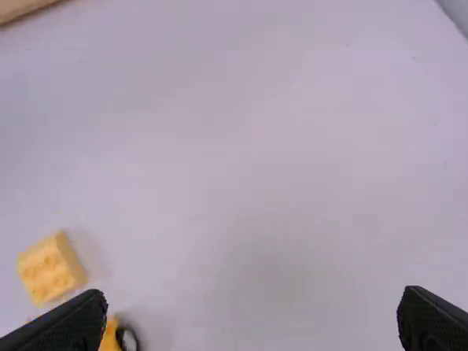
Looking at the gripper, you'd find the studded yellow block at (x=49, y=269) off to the left in this shot.
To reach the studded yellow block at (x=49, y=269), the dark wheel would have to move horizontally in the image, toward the left.
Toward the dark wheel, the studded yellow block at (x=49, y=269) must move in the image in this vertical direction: down.
